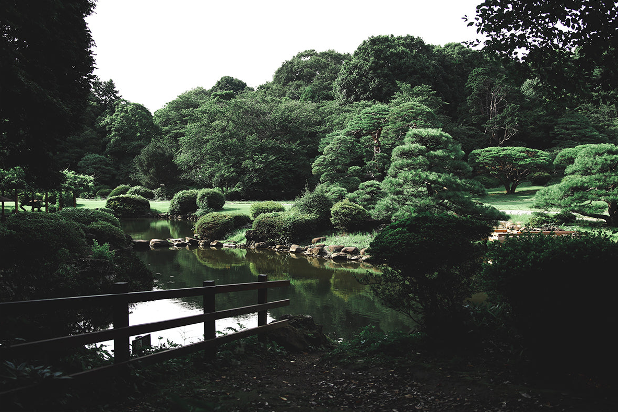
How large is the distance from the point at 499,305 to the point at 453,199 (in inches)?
400

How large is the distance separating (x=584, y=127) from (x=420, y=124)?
53.5 feet

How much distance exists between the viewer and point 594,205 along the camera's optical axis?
15005mm

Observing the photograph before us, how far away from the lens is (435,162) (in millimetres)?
14176

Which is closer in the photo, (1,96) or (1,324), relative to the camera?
(1,324)

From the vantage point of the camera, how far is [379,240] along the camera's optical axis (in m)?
4.87

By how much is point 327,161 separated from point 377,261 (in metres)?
16.7

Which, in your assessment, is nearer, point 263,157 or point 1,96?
point 1,96

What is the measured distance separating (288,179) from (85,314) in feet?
91.5

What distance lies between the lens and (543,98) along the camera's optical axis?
19.8 feet

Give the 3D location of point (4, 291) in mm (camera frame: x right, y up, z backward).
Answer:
(-3156, -882, -4236)

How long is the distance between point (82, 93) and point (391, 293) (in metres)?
8.35

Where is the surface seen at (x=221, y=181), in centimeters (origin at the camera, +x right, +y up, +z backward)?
(-726, 199, -3370)

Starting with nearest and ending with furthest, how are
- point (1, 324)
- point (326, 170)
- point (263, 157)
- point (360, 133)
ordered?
point (1, 324), point (326, 170), point (360, 133), point (263, 157)

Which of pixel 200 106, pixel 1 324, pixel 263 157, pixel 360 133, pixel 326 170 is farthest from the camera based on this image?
pixel 200 106

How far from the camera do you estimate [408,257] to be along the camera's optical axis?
4510 mm

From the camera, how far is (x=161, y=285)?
1069cm

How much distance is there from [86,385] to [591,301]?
3776mm

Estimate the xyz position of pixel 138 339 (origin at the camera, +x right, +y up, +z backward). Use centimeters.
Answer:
(-179, -140, -428)

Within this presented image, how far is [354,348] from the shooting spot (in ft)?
16.0

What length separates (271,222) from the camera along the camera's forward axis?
18.5 meters

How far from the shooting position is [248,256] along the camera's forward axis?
16.1 m
